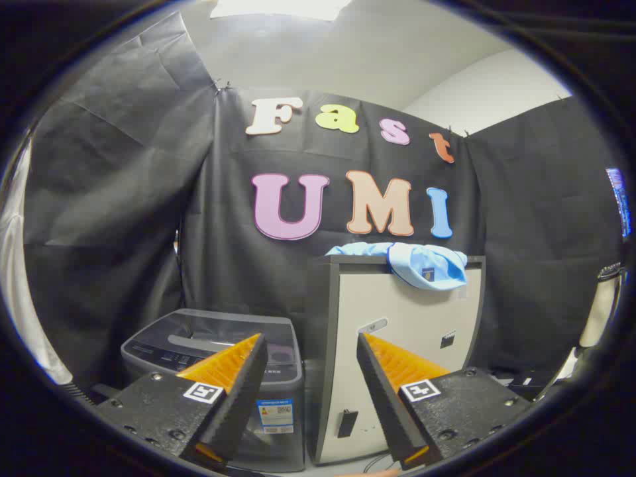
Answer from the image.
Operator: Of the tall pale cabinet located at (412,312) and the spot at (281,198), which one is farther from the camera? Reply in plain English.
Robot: In this photo, of the spot at (281,198) and the tall pale cabinet located at (412,312), the more distant one is the spot at (281,198).
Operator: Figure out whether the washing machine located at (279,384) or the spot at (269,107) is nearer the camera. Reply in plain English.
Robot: For the spot at (269,107) versus the washing machine located at (279,384), closer to the camera is the washing machine located at (279,384).
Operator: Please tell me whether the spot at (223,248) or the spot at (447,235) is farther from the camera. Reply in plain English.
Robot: Seen from the camera, of the spot at (223,248) and the spot at (447,235) the further one is the spot at (447,235).
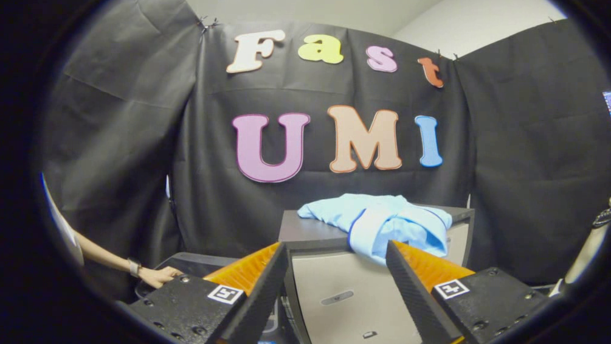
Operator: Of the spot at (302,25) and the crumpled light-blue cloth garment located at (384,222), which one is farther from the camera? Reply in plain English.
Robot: In this photo, of the crumpled light-blue cloth garment located at (384,222) and the spot at (302,25), the more distant one is the spot at (302,25).
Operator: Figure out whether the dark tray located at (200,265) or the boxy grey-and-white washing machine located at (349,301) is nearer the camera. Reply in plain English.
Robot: For the boxy grey-and-white washing machine located at (349,301) versus the dark tray located at (200,265), closer to the camera is the boxy grey-and-white washing machine.
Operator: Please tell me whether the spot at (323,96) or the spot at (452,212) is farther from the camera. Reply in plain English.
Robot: Seen from the camera, of the spot at (323,96) and the spot at (452,212) the further one is the spot at (323,96).
